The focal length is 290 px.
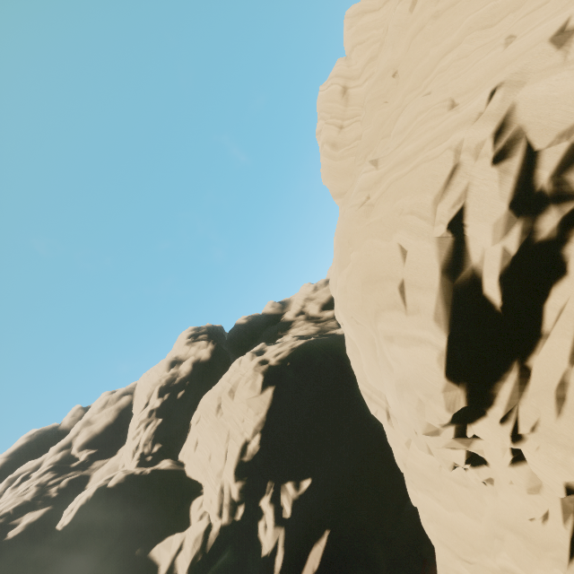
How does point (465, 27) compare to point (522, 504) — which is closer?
point (522, 504)

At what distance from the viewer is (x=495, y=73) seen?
9.39 metres

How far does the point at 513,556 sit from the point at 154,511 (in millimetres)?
54810

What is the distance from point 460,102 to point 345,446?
1869 inches

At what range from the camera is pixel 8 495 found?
59688mm

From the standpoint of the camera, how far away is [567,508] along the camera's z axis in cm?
1004

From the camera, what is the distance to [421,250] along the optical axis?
9945 mm

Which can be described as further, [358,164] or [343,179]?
[343,179]

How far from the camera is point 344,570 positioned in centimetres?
3653

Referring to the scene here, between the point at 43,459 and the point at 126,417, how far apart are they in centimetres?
1942

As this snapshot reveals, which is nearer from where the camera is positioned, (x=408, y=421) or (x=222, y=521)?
(x=408, y=421)

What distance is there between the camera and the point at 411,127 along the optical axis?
11945 millimetres

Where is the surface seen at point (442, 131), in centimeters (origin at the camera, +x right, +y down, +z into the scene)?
(530, -530, 978)

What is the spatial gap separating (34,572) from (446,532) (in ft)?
202

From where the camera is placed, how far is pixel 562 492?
948cm

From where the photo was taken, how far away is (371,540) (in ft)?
126

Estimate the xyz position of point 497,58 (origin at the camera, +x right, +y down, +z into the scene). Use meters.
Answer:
(7.04, -7.64, 9.60)

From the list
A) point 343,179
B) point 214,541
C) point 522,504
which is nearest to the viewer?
point 522,504

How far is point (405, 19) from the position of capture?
1641cm

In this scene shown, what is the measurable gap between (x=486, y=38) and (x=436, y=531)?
26042mm

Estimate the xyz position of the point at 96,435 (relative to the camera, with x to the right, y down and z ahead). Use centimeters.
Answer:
(-4628, 3604, 6969)

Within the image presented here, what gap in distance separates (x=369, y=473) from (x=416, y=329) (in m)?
41.4

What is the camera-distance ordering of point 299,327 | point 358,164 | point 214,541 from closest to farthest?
point 358,164 → point 214,541 → point 299,327
